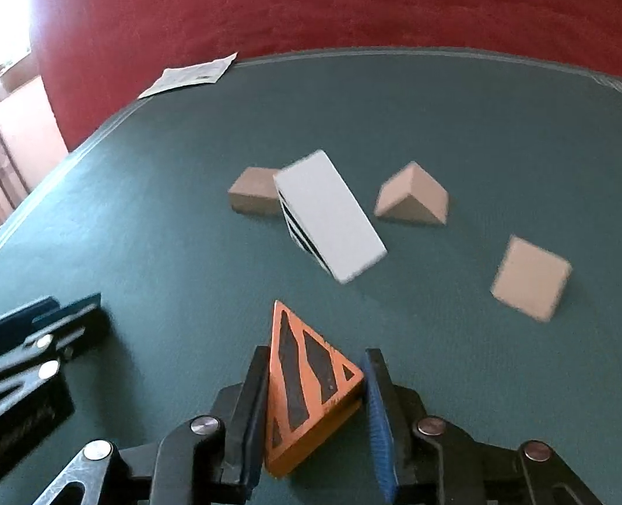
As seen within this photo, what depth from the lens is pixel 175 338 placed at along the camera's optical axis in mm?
161

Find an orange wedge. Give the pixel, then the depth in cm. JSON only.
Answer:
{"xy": [309, 394], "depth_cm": 9.9}

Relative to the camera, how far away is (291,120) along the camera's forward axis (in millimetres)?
307

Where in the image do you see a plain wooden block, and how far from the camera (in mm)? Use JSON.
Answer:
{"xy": [252, 191], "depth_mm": 210}

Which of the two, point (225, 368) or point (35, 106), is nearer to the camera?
point (225, 368)

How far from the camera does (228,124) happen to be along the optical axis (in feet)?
1.074

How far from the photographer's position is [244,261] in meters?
0.191

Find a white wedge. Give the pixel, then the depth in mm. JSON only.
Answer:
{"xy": [329, 225], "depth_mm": 164}

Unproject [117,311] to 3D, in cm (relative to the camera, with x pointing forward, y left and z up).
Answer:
(17.9, 10.8, -3.2)

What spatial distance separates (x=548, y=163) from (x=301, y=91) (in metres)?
0.254

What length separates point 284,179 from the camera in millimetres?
162

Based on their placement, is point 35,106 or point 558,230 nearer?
point 558,230

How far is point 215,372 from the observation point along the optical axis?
145mm

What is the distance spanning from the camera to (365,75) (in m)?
0.365

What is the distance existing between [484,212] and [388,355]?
10.5 cm

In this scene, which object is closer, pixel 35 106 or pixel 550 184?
pixel 550 184

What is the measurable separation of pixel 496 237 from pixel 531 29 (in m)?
0.455

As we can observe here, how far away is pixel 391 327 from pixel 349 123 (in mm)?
197

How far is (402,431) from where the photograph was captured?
0.073 metres

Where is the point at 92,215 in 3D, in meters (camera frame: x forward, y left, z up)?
(0.261, 0.182, 0.033)
